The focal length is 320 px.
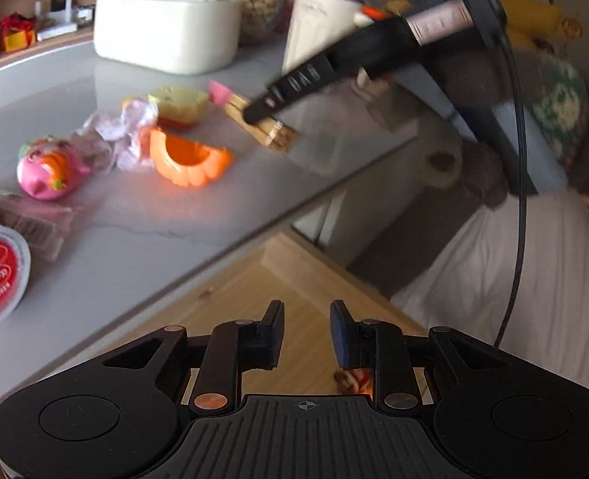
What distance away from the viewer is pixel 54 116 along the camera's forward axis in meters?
0.240

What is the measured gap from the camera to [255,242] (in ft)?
0.620

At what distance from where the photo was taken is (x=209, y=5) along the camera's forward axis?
290mm

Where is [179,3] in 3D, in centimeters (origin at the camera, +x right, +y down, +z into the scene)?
(-13.4, -26.3, 27.5)

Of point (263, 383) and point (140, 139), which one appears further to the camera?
point (263, 383)

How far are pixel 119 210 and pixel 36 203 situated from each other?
2.40 inches

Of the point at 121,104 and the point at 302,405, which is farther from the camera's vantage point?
the point at 121,104

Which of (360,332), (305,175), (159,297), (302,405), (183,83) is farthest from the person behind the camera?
(183,83)

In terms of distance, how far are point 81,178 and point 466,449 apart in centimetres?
23.5

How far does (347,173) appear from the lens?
0.851ft

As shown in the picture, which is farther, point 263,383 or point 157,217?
point 263,383

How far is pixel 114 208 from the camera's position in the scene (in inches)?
6.87

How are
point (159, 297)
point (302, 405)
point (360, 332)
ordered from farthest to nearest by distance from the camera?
point (159, 297), point (360, 332), point (302, 405)

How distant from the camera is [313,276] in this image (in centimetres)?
36.6

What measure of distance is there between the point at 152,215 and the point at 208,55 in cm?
27.1

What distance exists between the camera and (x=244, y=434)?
5.2cm

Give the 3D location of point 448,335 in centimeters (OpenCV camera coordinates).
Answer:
(4.4, 2.8, 8.4)

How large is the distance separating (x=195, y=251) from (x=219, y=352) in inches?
3.85

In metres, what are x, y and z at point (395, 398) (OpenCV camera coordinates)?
(0.021, 0.034, 0.061)

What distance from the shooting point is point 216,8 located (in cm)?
29.9

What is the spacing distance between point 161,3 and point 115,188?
0.855 ft

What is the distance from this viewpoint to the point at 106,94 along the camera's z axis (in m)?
0.289

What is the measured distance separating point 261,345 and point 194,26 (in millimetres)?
363
